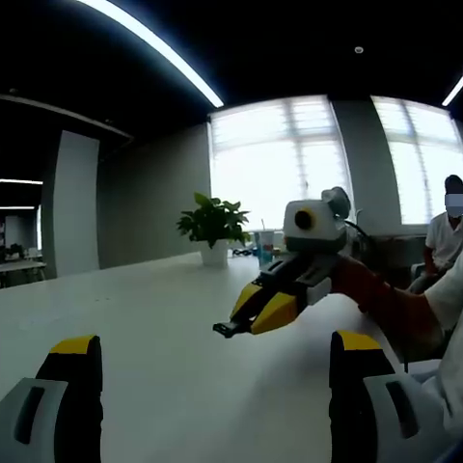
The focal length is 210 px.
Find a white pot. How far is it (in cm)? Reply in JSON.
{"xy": [213, 258], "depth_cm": 97.0}
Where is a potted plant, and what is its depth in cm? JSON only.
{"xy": [215, 222], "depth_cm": 95.5}
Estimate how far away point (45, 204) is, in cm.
186.6
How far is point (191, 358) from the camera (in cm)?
22.5
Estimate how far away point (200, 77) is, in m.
1.558
